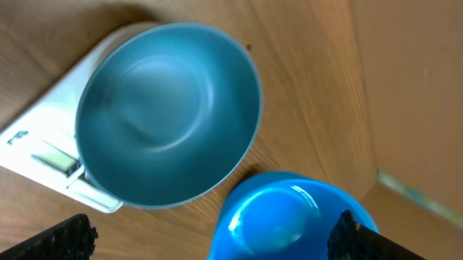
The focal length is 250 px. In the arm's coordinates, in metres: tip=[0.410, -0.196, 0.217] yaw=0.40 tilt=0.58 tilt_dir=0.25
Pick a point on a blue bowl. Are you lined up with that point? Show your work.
Blue bowl: at (169, 109)
Spot straight below the gripper: (107, 92)
Offset right in the picture ≈ 0.060 m
Offset up in the picture ≈ -0.034 m
Picture right, in the arm's axes = (cos(yaw), sin(yaw)) = (cos(0.40), sin(0.40)) = (0.921, 0.389)
Picture up, in the arm's axes = (-sin(yaw), cos(yaw)) = (-0.389, 0.921)
Move = offset right · picture right + offset up · picture up = 0.060 · (0.921, 0.389) + (-0.034) · (-0.389, 0.921) = (0.068, -0.008) m
Goal = tip + move = (0.410, -0.196) + (0.068, -0.008) = (0.478, -0.204) m
Length of the move = √(0.068² + (-0.008)²) = 0.068 m
Lined up (within 0.02 m)? 0.068 ≥ 0.02, so no
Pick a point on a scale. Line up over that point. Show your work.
Scale: at (33, 148)
Spot straight below the gripper: (107, 92)
Offset right in the picture ≈ -0.072 m
Offset up in the picture ≈ -0.051 m
Picture right, in the arm's axes = (cos(yaw), sin(yaw)) = (cos(0.40), sin(0.40)) = (0.921, 0.389)
Picture up, in the arm's axes = (-sin(yaw), cos(yaw)) = (-0.389, 0.921)
Move = offset right · picture right + offset up · picture up = -0.072 · (0.921, 0.389) + (-0.051) · (-0.389, 0.921) = (-0.046, -0.075) m
Goal = tip + move = (0.410, -0.196) + (-0.046, -0.075) = (0.364, -0.271) m
Length of the move = √((-0.046)² + (-0.075)²) = 0.088 m
Lined up before the move (within 0.02 m)? 0.088 ≥ 0.02, so no
